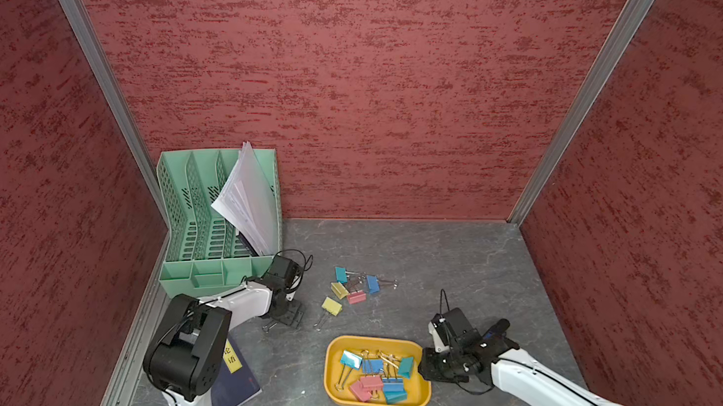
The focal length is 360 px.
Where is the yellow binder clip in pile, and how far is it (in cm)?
(337, 289), 103.4 cm
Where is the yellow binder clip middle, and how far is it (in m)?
(330, 306), 1.005 m
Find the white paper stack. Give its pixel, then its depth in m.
(249, 201), 0.961 m
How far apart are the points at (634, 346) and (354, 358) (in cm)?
62.2
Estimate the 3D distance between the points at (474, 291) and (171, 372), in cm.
86.2
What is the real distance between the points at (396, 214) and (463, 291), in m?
0.36
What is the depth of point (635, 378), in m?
0.78
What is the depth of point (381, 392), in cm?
86.1
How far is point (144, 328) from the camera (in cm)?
100.0
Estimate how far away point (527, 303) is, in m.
1.03
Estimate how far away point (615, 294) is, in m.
0.84
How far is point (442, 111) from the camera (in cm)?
95.8
